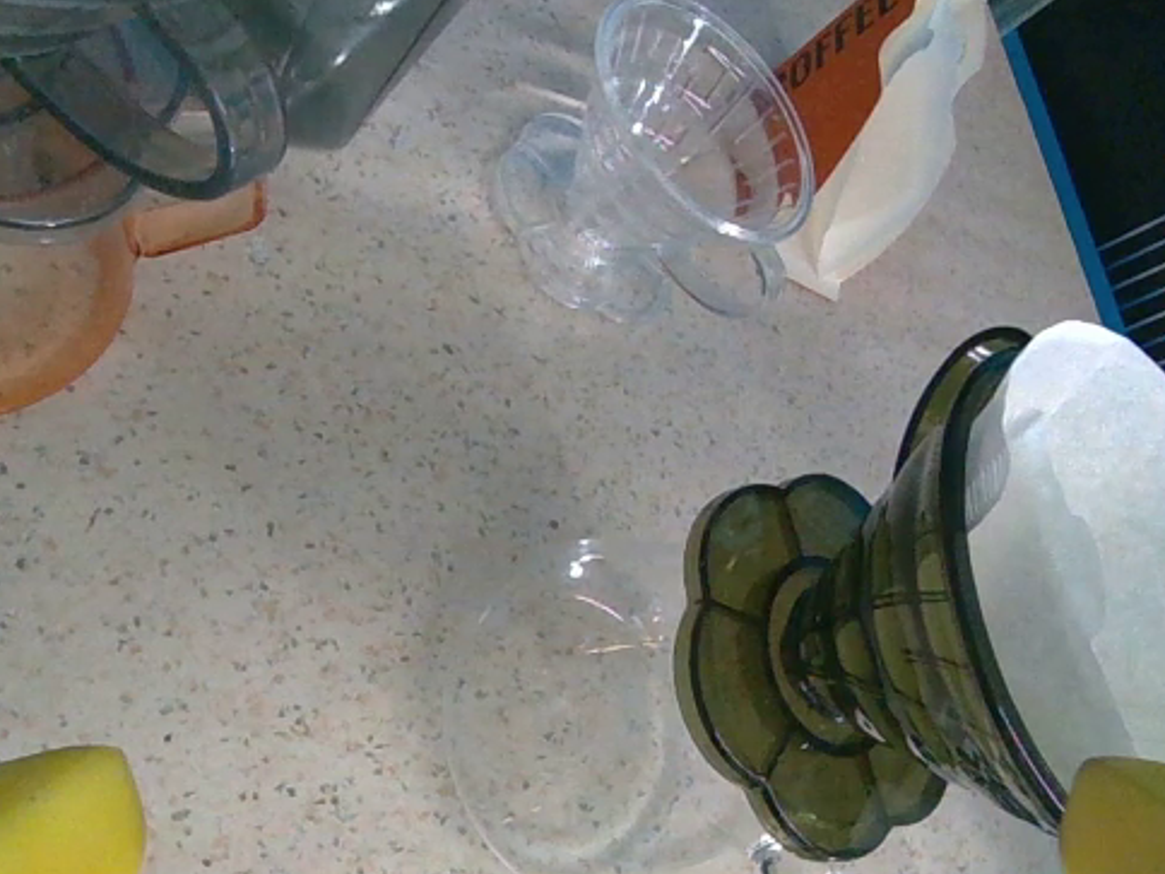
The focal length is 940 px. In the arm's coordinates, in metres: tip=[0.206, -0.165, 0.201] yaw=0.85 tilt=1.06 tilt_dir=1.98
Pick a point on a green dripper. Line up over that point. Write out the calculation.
Green dripper: pixel (850, 656)
Spot straight below the gripper: (135, 856)
Offset right in the picture ≈ 0.102 m
Offset up in the picture ≈ 0.038 m
Picture right, in the arm's axes = (cos(yaw), sin(yaw)) = (cos(0.85), sin(0.85)) = (0.660, 0.751)
Picture up, in the arm's axes = (-sin(yaw), cos(yaw)) = (-0.751, 0.660)
Move = offset right × picture right + offset up × picture up = 0.102 × (0.660, 0.751) + 0.038 × (-0.751, 0.660) = (0.039, 0.102) m
Target = tip + move = (0.206, -0.165) + (0.039, 0.102) = (0.245, -0.063) m
Length of the move = √(0.039² + 0.102²) = 0.109 m
Lined up already (within 0.02 m)? 0.109 ≥ 0.02, so no
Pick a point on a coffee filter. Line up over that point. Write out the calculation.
Coffee filter: pixel (1139, 511)
Spot straight below the gripper: (135, 856)
Offset right in the picture ≈ 0.138 m
Offset up in the picture ≈ 0.064 m
Picture right, in the arm's axes = (cos(yaw), sin(yaw)) = (cos(0.85), sin(0.85)) = (0.660, 0.751)
Picture up, in the arm's axes = (-sin(yaw), cos(yaw)) = (-0.751, 0.660)
Move = offset right × picture right + offset up × picture up = 0.138 × (0.660, 0.751) + 0.064 × (-0.751, 0.660) = (0.043, 0.146) m
Target = tip + move = (0.206, -0.165) + (0.043, 0.146) = (0.249, -0.019) m
Length of the move = √(0.043² + 0.146²) = 0.152 m
Lined up already (within 0.02 m)? 0.152 ≥ 0.02, so no
